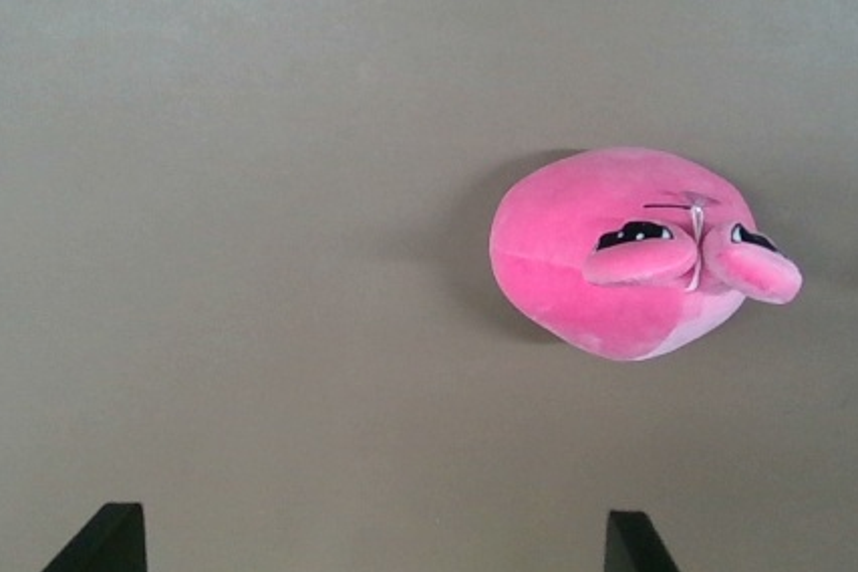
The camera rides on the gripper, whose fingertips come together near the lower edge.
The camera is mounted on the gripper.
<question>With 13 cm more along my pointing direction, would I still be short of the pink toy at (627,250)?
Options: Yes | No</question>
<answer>Yes</answer>
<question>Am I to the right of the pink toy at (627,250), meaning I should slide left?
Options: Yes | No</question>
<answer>No</answer>
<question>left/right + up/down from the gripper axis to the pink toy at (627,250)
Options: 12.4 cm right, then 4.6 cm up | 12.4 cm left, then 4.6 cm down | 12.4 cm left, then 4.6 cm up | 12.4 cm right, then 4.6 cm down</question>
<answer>12.4 cm right, then 4.6 cm up</answer>
